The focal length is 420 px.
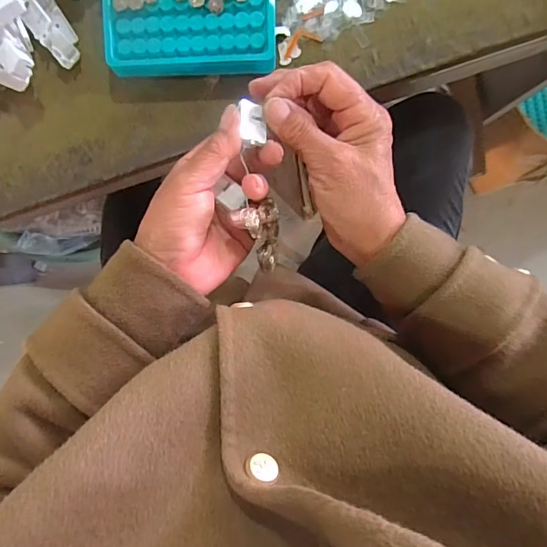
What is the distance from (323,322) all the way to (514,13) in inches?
11.97

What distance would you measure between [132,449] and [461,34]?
0.383 meters

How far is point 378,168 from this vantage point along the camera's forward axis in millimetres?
276

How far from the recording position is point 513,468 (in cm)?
16.2

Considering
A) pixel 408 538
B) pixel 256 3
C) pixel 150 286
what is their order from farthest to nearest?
pixel 256 3
pixel 150 286
pixel 408 538

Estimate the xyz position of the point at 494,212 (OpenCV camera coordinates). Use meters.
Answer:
(0.529, -0.145, 1.060)

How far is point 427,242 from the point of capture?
0.282 m

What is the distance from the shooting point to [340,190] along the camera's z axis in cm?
27.1

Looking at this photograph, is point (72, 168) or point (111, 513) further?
point (72, 168)

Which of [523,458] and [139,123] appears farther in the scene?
[139,123]

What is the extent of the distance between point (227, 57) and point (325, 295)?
8.61 inches

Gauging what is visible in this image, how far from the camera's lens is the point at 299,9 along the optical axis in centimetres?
35.3

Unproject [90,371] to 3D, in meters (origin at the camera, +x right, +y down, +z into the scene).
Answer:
(-0.113, 0.061, 0.253)

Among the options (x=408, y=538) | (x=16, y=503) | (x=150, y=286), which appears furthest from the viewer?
(x=150, y=286)

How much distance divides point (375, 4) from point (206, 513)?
37.9 cm

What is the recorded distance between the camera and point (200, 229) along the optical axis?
0.272m

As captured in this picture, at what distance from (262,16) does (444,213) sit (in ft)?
0.794

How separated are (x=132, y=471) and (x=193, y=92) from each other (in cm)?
29.4

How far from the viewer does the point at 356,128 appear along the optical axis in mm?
276

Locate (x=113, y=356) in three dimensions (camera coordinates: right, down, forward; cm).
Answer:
(-10.0, 5.2, 25.8)

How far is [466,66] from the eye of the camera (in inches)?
18.86

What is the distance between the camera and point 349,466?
18.6cm

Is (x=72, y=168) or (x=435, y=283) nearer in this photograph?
(x=435, y=283)
